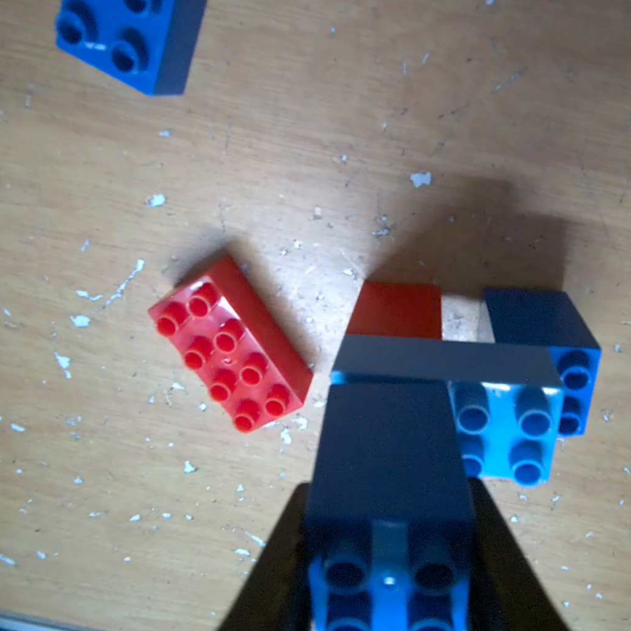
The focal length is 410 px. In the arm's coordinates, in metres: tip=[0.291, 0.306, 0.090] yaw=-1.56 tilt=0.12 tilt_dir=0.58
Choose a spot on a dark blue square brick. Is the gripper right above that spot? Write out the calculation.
Dark blue square brick: pixel (387, 451)
Spot straight below the gripper: (376, 505)
Error right in the picture ≈ 0.002 m
Error up in the picture ≈ 0.020 m
Picture right, in the arm's axes = (cos(yaw), sin(yaw)) = (cos(-1.56), sin(-1.56)) = (0.011, -1.000)
Picture up, in the arm's axes = (-sin(yaw), cos(yaw)) = (1.000, 0.011)
Move = error right × picture right + error up × picture up = 0.002 × (0.011, -1.000) + 0.020 × (1.000, 0.011) = (0.020, -0.002) m
New position = tip + move = (0.291, 0.306) + (0.020, -0.002) = (0.311, 0.304) m
Length of the move = √(0.020² + (-0.002)²) = 0.02010 m
Lined up (within 0.02 m)? 0.02010 ≥ 0.02, so no
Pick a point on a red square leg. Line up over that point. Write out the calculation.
Red square leg: pixel (396, 313)
Spot straight below the gripper: (376, 505)
Error right in the picture ≈ 0.002 m
Error up in the picture ≈ 0.016 m
Picture right, in the arm's axes = (cos(yaw), sin(yaw)) = (cos(-1.56), sin(-1.56)) = (0.011, -1.000)
Picture up, in the arm's axes = (-sin(yaw), cos(yaw)) = (1.000, 0.011)
Move = error right × picture right + error up × picture up = 0.002 × (0.011, -1.000) + 0.016 × (1.000, 0.011) = (0.016, -0.002) m
New position = tip + move = (0.291, 0.306) + (0.016, -0.002) = (0.307, 0.304) m
Length of the move = √(0.016² + (-0.002)²) = 0.016 m
Lined up to begin with (within 0.02 m)? 0.016 < 0.02, so yes
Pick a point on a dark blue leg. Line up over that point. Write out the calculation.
Dark blue leg: pixel (538, 319)
Spot straight below the gripper: (376, 505)
Error right in the picture ≈ 0.051 m
Error up in the picture ≈ 0.015 m
Picture right, in the arm's axes = (cos(yaw), sin(yaw)) = (cos(-1.56), sin(-1.56)) = (0.011, -1.000)
Picture up, in the arm's axes = (-sin(yaw), cos(yaw)) = (1.000, 0.011)
Move = error right × picture right + error up × picture up = 0.051 × (0.011, -1.000) + 0.015 × (1.000, 0.011) = (0.016, -0.051) m
New position = tip + move = (0.291, 0.306) + (0.016, -0.051) = (0.307, 0.255) m
Length of the move = √(0.016² + (-0.051)²) = 0.053 m
Lined up to begin with (within 0.02 m)? 0.053 ≥ 0.02, so no
